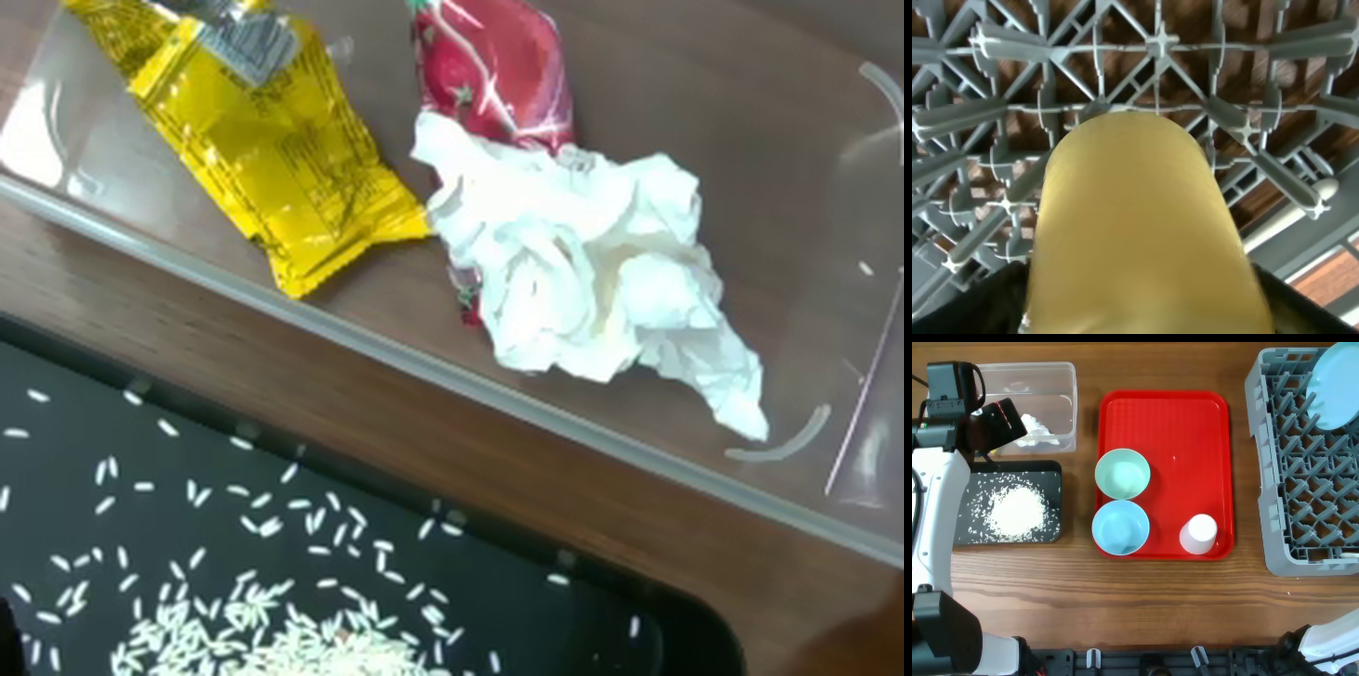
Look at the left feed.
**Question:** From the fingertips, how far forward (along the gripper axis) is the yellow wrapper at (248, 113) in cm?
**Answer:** 17.3 centimetres

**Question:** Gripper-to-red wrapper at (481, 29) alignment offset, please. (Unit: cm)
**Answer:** right 0.3 centimetres / up 3.4 centimetres

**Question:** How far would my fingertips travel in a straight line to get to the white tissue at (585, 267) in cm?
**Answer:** 16.0 centimetres

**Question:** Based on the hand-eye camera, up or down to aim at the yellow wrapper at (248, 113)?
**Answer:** up

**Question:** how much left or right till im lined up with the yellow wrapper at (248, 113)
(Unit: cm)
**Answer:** left 6.0 centimetres

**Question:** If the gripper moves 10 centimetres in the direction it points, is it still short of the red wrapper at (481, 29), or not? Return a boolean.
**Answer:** true

